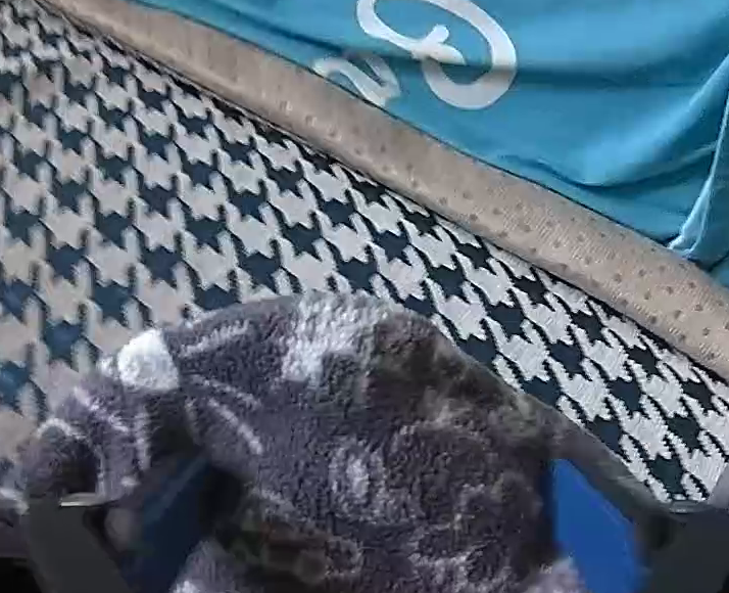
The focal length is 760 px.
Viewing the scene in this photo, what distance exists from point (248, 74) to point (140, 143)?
0.057m

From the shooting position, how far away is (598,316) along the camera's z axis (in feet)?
0.870

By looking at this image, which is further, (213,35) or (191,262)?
(213,35)

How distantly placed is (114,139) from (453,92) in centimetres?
13.5

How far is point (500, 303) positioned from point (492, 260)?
21 mm

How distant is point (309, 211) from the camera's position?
27.2 centimetres

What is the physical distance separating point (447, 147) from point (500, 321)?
81 millimetres

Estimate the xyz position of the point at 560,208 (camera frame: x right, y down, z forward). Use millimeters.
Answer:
(73, -33, 280)

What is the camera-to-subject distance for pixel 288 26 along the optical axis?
31.7 cm

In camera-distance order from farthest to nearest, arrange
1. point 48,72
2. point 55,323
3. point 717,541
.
1. point 48,72
2. point 55,323
3. point 717,541

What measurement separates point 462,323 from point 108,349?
0.112 meters

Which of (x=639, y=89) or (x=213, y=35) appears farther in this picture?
(x=213, y=35)

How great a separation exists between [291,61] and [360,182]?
6.5 centimetres

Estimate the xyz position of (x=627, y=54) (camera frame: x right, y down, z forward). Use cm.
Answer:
(9.8, -9.0, 26.5)

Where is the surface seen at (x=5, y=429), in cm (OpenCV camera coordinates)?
(-9.7, 3.6, 19.0)

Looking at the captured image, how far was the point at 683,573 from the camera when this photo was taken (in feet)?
0.234

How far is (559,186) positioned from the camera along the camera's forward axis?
28.9cm

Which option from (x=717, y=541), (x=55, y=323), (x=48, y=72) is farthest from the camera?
(x=48, y=72)

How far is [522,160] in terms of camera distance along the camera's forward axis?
294mm

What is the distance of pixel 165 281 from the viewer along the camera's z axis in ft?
0.772

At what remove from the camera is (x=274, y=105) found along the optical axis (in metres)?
0.298

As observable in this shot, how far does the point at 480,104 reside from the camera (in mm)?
298

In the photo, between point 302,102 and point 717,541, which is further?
point 302,102
